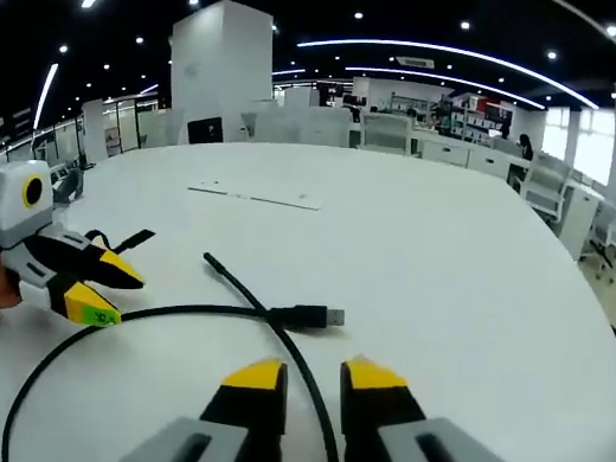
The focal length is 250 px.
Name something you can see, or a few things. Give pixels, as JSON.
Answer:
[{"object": "cable", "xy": [295, 353]}]

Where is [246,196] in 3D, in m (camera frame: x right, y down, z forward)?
(-0.102, -0.059, 0.408)

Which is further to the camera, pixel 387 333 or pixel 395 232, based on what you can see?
pixel 395 232

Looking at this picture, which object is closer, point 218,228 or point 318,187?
point 218,228

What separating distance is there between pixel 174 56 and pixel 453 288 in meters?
3.746

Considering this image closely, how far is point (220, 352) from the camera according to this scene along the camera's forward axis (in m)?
0.144

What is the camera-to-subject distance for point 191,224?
31.5 centimetres

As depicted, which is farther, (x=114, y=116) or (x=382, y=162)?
(x=114, y=116)

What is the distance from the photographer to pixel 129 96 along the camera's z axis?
4.440 meters

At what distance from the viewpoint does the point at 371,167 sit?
2.001ft

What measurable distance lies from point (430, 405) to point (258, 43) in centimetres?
363.8

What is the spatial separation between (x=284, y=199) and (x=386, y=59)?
6.078 metres

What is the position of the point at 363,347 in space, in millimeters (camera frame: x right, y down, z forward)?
(36, 77, 149)

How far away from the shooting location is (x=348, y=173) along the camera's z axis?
21.50 inches

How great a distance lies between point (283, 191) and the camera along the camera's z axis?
1.407 feet

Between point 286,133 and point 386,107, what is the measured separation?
5001 mm

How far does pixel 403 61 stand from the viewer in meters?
4.480

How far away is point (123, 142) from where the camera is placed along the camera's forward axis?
15.768ft
